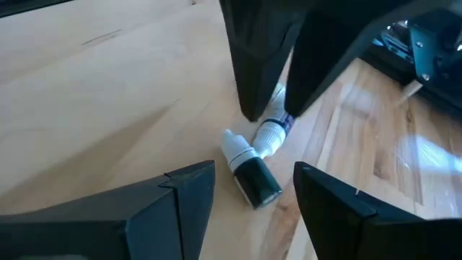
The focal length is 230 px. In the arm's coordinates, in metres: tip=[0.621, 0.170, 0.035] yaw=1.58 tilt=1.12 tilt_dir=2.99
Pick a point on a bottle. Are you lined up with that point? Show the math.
Bottle: at (254, 179)
Spot straight below the gripper: (246, 185)
Error right in the image ≈ 0.003 m
Error up in the image ≈ 0.003 m
Image right, in the arm's axes = (cos(yaw), sin(yaw)) = (cos(1.58), sin(1.58)) = (-0.009, 1.000)
Image up, in the arm's axes = (-sin(yaw), cos(yaw)) = (-1.000, -0.009)
Move = error right · image right + error up · image up = 0.003 · (-0.009, 1.000) + 0.003 · (-1.000, -0.009) = (-0.003, 0.003) m
Target = tip + move = (0.621, 0.170) + (-0.003, 0.003) = (0.618, 0.173) m
Distance to move = √((-0.003)² + 0.003²) = 0.004 m
Lined up (within 0.02 m)? 0.004 < 0.02, so yes
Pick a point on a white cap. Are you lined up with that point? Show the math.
White cap: at (238, 150)
Spot straight below the gripper: (246, 185)
Error right in the image ≈ -0.006 m
Error up in the image ≈ 0.018 m
Image right, in the arm's axes = (cos(yaw), sin(yaw)) = (cos(1.58), sin(1.58)) = (-0.009, 1.000)
Image up, in the arm's axes = (-sin(yaw), cos(yaw)) = (-1.000, -0.009)
Move = error right · image right + error up · image up = -0.006 · (-0.009, 1.000) + 0.018 · (-1.000, -0.009) = (-0.018, -0.006) m
Target = tip + move = (0.621, 0.170) + (-0.018, -0.006) = (0.603, 0.164) m
Distance to move = √((-0.018)² + (-0.006)²) = 0.019 m
Lined up (within 0.02 m)? 0.019 < 0.02, so yes
